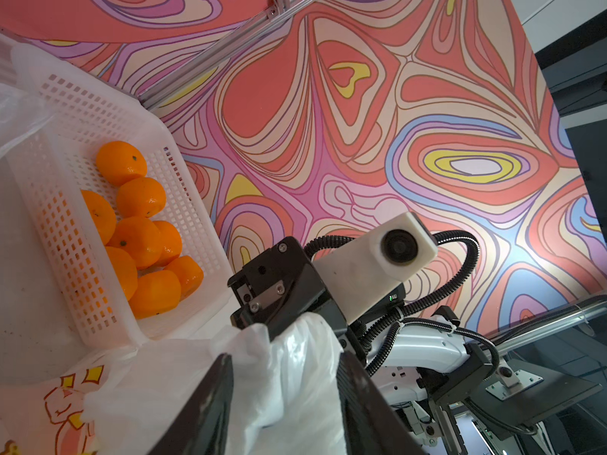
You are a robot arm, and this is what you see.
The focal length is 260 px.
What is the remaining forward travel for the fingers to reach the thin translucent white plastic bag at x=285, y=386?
0.8 cm or so.
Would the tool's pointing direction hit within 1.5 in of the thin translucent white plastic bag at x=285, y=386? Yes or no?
yes
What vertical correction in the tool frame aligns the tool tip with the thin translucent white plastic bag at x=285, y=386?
Move the gripper 2.3 cm down.
